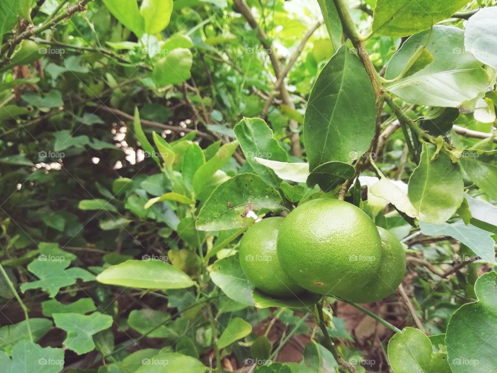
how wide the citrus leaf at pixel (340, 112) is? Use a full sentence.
A gripper closing on the citrus leaf at pixel (340, 112) needs an opening of about 3.4 centimeters.

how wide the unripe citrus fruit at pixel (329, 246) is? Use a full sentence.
A gripper closing on the unripe citrus fruit at pixel (329, 246) needs an opening of about 4.9 centimeters.

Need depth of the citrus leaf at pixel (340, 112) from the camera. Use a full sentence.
The citrus leaf at pixel (340, 112) appears at a camera distance of 24.0 centimeters.

